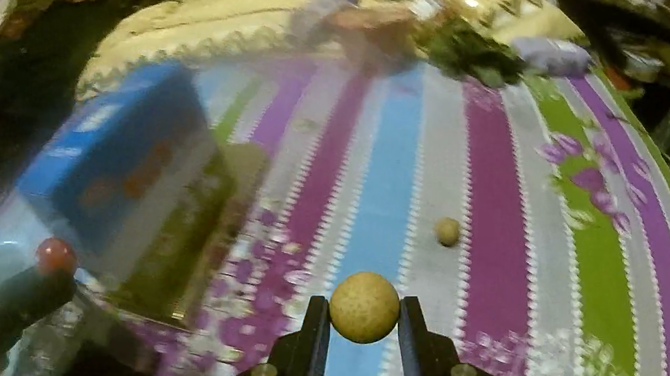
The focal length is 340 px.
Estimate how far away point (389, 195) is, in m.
0.37
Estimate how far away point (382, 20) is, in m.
0.48
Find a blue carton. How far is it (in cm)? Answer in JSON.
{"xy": [104, 184], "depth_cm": 19.2}
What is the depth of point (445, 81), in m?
0.51
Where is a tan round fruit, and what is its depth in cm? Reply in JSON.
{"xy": [365, 299], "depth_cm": 11.1}
